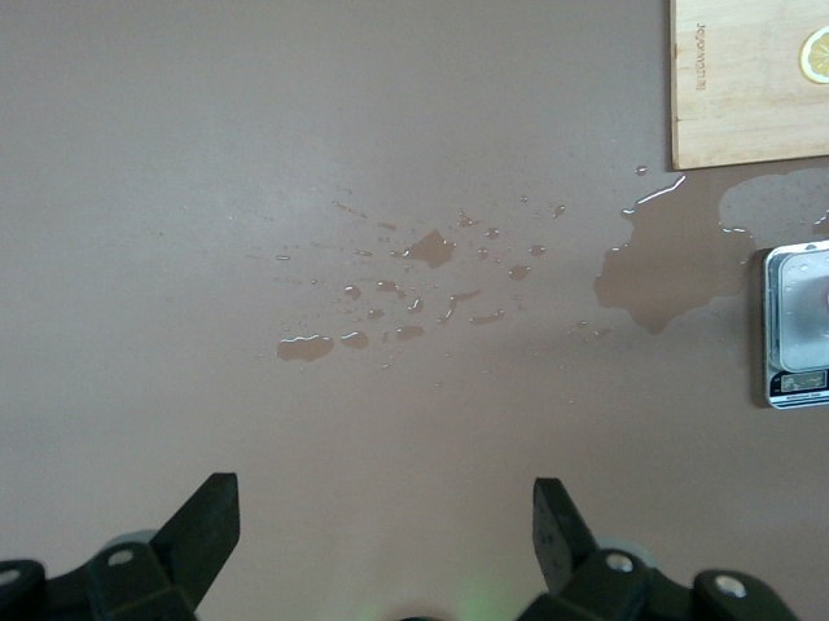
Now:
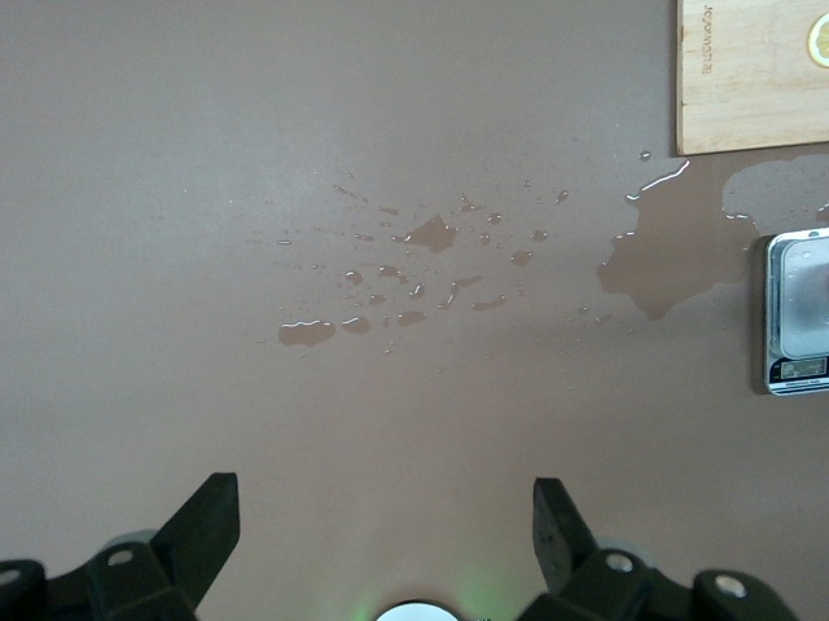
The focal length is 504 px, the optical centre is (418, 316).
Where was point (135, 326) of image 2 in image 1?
[134, 342]
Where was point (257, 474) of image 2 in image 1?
[257, 487]
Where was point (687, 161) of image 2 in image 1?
[683, 175]
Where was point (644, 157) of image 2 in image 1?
[640, 171]
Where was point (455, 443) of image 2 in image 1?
[454, 458]
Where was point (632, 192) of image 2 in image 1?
[628, 206]
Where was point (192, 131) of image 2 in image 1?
[192, 148]
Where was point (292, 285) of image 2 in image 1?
[290, 300]
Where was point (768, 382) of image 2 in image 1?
[769, 395]
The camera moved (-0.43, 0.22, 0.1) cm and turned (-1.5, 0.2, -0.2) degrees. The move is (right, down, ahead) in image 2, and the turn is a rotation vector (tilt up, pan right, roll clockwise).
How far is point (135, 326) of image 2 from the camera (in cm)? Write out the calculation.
Match in image 1: (134, 342)
Lens distortion: small
Corrected for the turn = (134, 342) rotated by (1.5, -0.2, 0.2) degrees = (132, 328)
Parallax in x = 132 - 135 = -3 px, too small to triangulate
Depth by eye ~ 63.4 cm
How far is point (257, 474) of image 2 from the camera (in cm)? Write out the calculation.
Match in image 1: (257, 487)
Lens distortion: small
Corrected for the turn = (257, 487) rotated by (1.5, -0.2, 0.2) degrees = (256, 472)
Parallax in y = 472 - 474 = -2 px, too small to triangulate
Depth by eye ~ 67.5 cm
